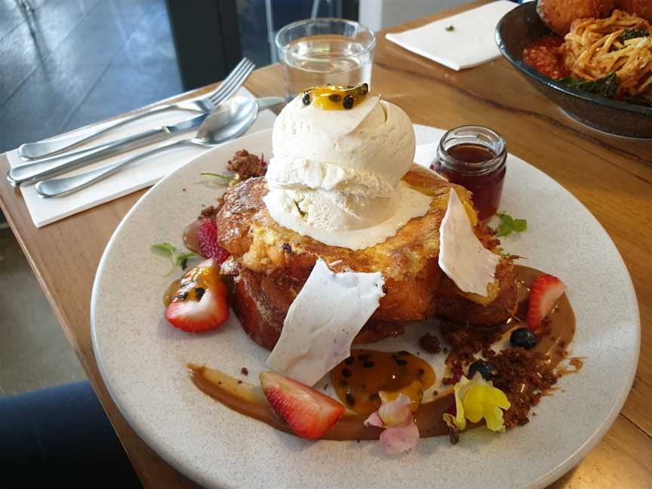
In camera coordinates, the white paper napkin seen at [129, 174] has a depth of 50.7 cm.
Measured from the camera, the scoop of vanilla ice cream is 39.7 cm away.
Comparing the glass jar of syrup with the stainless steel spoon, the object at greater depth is the stainless steel spoon.
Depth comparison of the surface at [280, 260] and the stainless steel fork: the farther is the stainless steel fork.
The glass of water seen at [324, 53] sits 57.9 cm from the camera.
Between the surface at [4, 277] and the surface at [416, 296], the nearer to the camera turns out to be the surface at [416, 296].
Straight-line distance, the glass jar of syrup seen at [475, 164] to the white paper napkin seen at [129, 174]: 20.7 cm.
